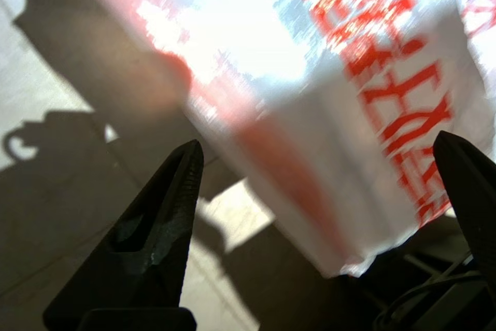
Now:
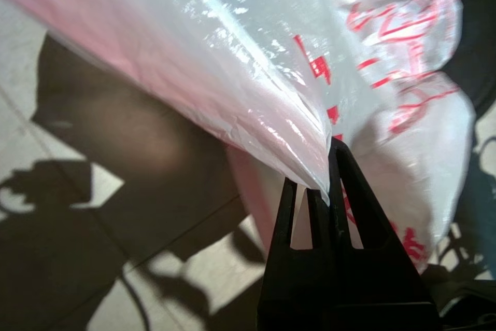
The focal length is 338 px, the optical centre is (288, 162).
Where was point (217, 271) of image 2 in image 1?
[234, 210]
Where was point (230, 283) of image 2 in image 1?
[246, 223]
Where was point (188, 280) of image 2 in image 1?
[205, 218]
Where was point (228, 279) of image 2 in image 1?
[244, 219]
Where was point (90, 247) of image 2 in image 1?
[103, 177]
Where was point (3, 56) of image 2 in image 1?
out of view
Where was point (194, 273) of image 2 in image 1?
[211, 211]
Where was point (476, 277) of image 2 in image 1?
hidden
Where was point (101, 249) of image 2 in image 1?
[114, 180]
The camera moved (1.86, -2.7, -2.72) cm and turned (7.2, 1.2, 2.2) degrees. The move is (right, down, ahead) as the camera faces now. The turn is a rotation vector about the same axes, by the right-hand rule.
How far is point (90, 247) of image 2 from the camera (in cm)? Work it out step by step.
Same point in image 1: (103, 177)
Lens distortion: small
Without the rotation = (103, 177) rotated by (-7.2, -1.2, -2.2) degrees = (92, 228)
Shift in y = 228 − 247 = -19 px
Pixels from centre = 228 − 162 = 66 px
Depth = (focal length × move down − pixels from centre × move ahead) ÷ shift = (338 × (-2.7) − 66 × (-2.72)) ÷ (-19) = (-912.6 − (-179.52)) ÷ (-19) = -733.08 ÷ (-19) = 38.6 cm
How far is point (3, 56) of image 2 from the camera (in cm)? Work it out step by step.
Same point in image 1: out of view, so can't triangulate
Estimated depth ≈ 34.5 cm
